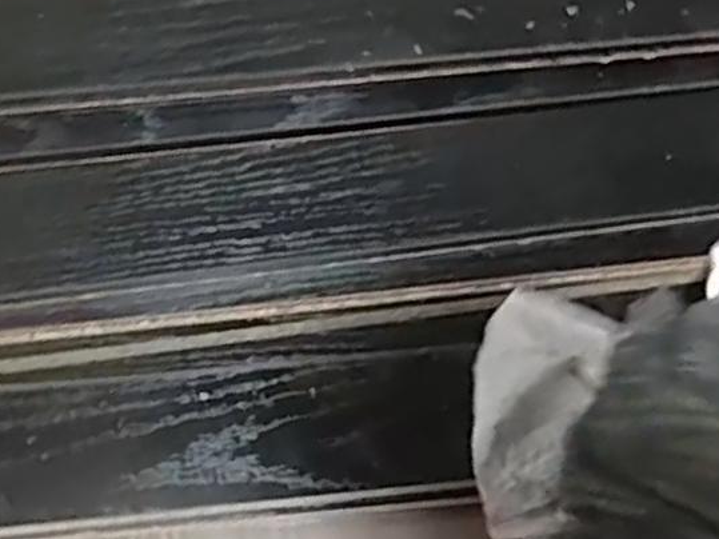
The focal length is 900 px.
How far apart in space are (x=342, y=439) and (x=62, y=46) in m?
0.200

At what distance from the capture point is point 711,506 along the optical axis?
288 mm

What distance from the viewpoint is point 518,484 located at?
0.346 meters

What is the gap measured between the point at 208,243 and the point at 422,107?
10.8cm

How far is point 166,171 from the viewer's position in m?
0.373

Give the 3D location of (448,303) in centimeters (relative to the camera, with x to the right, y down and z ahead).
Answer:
(3.9, 1.6, 39.4)

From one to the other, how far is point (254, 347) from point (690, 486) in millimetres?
190

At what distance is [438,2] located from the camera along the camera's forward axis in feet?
1.287

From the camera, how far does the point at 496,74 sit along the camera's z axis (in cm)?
39.7

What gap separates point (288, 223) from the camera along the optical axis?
1.203 feet

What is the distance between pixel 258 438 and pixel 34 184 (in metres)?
0.137

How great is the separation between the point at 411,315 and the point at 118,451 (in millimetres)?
135

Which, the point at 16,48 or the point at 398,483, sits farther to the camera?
the point at 16,48

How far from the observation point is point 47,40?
38.2cm

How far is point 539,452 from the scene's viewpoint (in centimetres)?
34.7

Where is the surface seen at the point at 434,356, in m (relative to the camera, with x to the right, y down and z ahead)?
(0.030, 0.036, 0.361)

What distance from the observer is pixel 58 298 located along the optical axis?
35.9 centimetres

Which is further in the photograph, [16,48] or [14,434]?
[16,48]

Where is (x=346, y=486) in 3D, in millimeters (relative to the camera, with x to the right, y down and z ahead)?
(-5, 83, 339)
